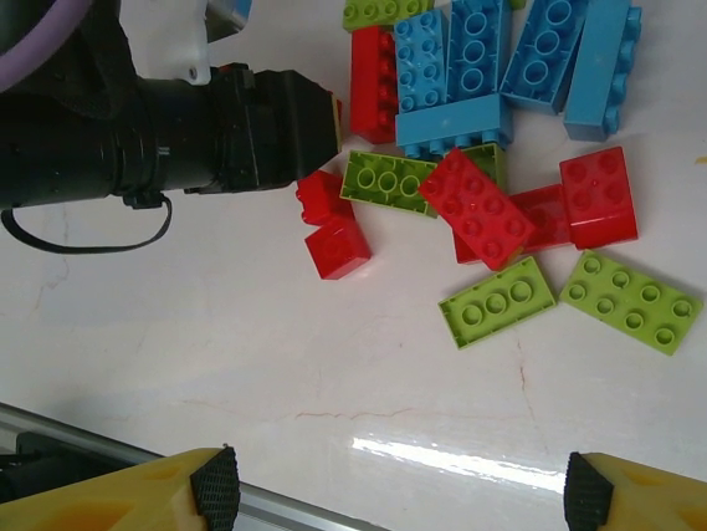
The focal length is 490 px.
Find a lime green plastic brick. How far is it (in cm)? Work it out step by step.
Pixel: (639, 305)
Edges: (574, 272), (688, 329)
Size in pixels = sqrt((688 - 574)^2 + (329 - 272)^2) = 127 px
Real size: about 6.2 cm
Distance from the camera = focal length * real size / size in pixels = 490 * 6.2 / 127 = 23.9 cm
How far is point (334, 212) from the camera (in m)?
0.32
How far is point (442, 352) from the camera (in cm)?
31.3
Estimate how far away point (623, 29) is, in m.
0.24
